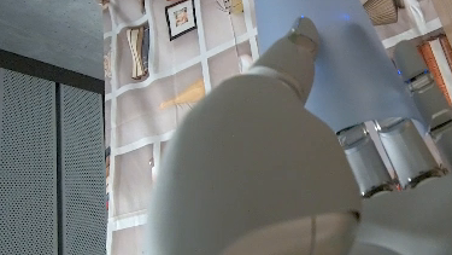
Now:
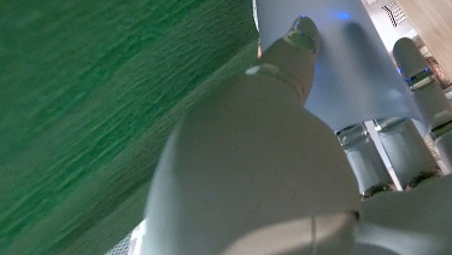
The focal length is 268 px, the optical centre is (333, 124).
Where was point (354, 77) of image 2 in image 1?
moved
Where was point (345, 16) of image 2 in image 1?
moved
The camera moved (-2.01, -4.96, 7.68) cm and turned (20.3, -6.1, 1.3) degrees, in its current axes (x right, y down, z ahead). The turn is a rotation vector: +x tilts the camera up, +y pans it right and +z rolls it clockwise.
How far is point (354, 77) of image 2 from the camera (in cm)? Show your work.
Match in image 1: it moved, so can't triangulate
Estimated depth ≈ 12.0 cm
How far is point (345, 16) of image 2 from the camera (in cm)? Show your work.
Match in image 1: it moved, so can't triangulate
Estimated depth ≈ 13.9 cm
